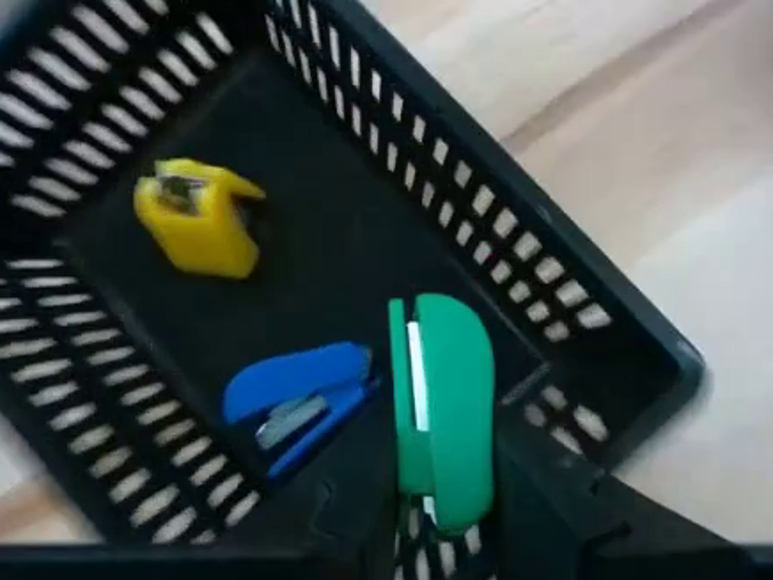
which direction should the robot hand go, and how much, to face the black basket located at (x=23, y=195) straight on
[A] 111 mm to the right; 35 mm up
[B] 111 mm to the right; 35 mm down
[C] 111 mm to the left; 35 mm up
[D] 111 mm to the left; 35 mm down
[C] 111 mm to the left; 35 mm up
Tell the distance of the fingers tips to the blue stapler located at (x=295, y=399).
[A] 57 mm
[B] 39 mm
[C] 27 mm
[A] 57 mm
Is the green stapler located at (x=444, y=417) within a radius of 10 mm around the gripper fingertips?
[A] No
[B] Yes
[A] No
